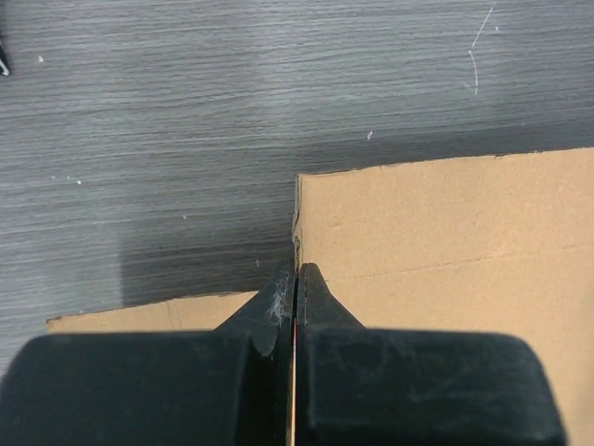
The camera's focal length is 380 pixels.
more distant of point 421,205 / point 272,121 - point 272,121
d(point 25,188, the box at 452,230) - 9.9 in
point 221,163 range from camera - 9.5 in
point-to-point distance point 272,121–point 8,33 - 6.2 in
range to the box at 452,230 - 8.1 in
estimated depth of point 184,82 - 9.0 in
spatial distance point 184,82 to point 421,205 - 6.1 in
